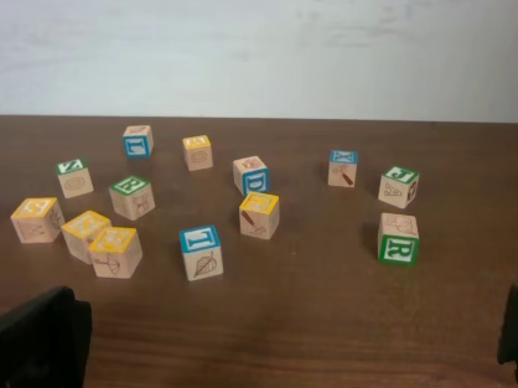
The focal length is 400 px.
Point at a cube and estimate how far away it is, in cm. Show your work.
Position in the image: (200, 242)
Edges: (197, 229), (207, 277)
Size in the image = √((207 - 197)² + (277 - 229)²) = 49 px
True size ≈ 4.1 cm
Distance = focal length · true size / size in the image = 400 · 4.1 / 49 = 33.5 cm
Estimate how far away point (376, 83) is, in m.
0.599
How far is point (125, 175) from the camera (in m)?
0.484
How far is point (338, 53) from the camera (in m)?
0.580
